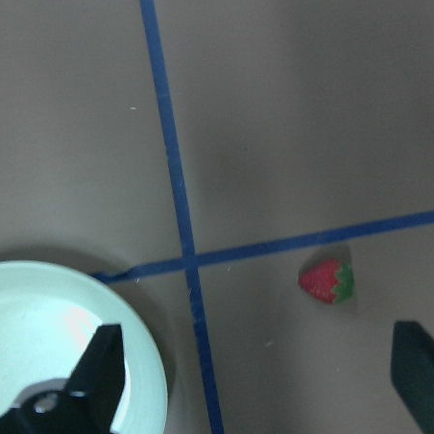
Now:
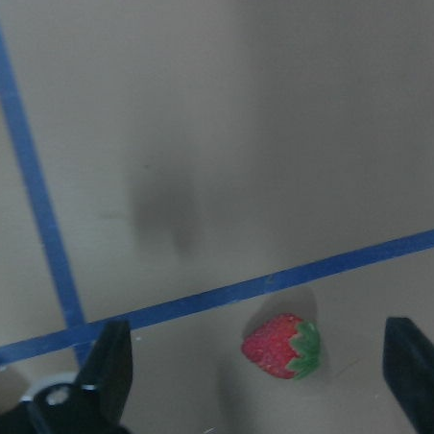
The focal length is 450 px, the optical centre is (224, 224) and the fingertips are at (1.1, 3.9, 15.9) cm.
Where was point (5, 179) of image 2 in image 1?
[155, 150]
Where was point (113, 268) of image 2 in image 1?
[217, 218]
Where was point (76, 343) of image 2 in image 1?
[187, 267]
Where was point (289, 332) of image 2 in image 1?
[333, 267]
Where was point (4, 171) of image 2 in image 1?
[155, 145]
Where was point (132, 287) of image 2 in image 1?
[227, 232]
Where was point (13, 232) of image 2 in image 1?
[156, 187]
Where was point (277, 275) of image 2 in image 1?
[325, 232]
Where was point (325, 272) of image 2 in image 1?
[358, 233]
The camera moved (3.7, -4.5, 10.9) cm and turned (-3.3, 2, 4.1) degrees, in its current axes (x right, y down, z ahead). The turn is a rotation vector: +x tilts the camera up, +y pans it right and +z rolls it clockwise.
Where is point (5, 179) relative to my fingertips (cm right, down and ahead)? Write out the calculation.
Same point in image 1: (155, 150)
Lens distortion: small
Without the rotation = (155, 150) rotated by (3.3, -2, -4.1) degrees = (132, 128)
Disparity in x = 132 - 5 = 127 px
Pixels from centre = 132 - 224 = -92 px
Depth = (focal length * move right - pixels from centre * move ahead) / disparity = (450 * 3.7 - (-92) * 10.9) / 127 = (1665 - (-1002.8)) / 127 = 2667.8 / 127 = 21.0 cm
Right of the camera = (x - centre x) * depth / focal length = (5 - 224) * 21.0 / 450 = -10.2 cm
Down from the camera = (y - centre y) * depth / focal length = (179 - 224) * 21.0 / 450 = -2.1 cm
From the fingertips = (right, down, depth) - fingertips = (-10.2, -2.1, 21.0) - (1.1, 3.9, 15.9) = (-11.3, -6.0, 5.1) cm
Between the fingers? no
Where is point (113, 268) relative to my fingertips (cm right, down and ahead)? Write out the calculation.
Same point in image 1: (217, 218)
Lens distortion: small
Without the rotation = (217, 218) rotated by (3.3, -2, -4.1) degrees = (200, 193)
Disparity in x = 200 - 113 = 87 px
Pixels from centre = 200 - 224 = -24 px
Depth = (focal length * move right - pixels from centre * move ahead) / disparity = (450 * 3.7 - (-24) * 10.9) / 87 = (1665 - (-261.6)) / 87 = 1926.6 / 87 = 22.1 cm
Right of the camera = (x - centre x) * depth / focal length = (113 - 224) * 22.1 / 450 = -5.5 cm
Down from the camera = (y - centre y) * depth / focal length = (268 - 224) * 22.1 / 450 = 2.2 cm
From the fingertips = (right, down, depth) - fingertips = (-5.5, 2.2, 22.1) - (1.1, 3.9, 15.9) = (-6.6, -1.7, 6.2) cm
Between the fingers? no
